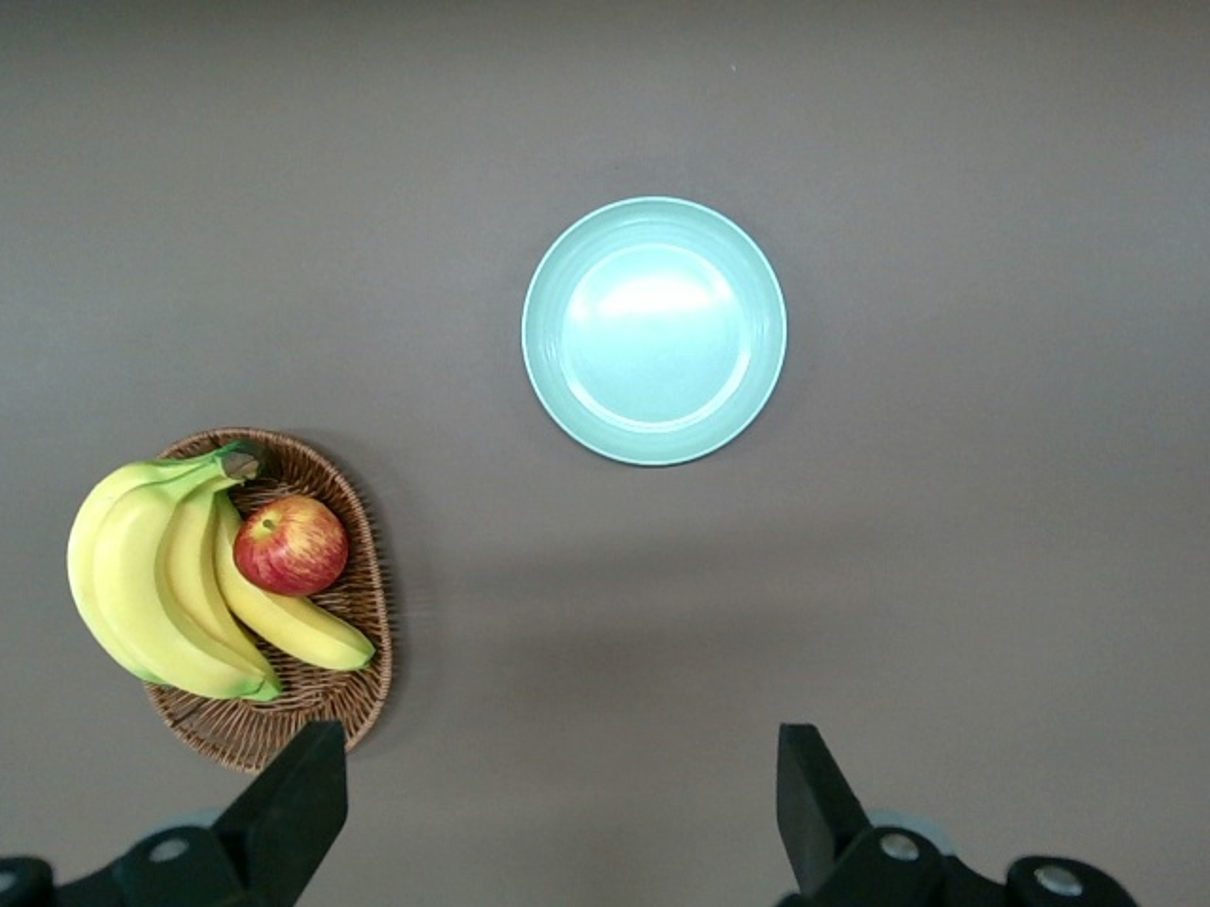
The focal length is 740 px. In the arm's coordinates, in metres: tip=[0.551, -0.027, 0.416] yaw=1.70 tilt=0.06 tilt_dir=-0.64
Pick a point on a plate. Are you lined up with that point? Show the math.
Plate: pixel (653, 322)
Where the gripper would land: (618, 472)
Error right in the picture ~ 0.029 m
Error up in the picture ~ 0.116 m
Picture right, in the arm's axes = (cos(yaw), sin(yaw)) = (cos(1.70), sin(1.70)) = (-0.129, 0.992)
Picture up, in the arm's axes = (-sin(yaw), cos(yaw)) = (-0.992, -0.129)
Move = error right * picture right + error up * picture up = 0.029 * (-0.129, 0.992) + 0.116 * (-0.992, -0.129) = (-0.119, 0.014) m
Target = tip + move = (0.551, -0.027) + (-0.119, 0.014) = (0.432, -0.013) m
Length of the move = sqrt((-0.119)**2 + 0.014**2) = 0.120 m
Lined up (within 0.02 m)? 0.120 >= 0.02, so no
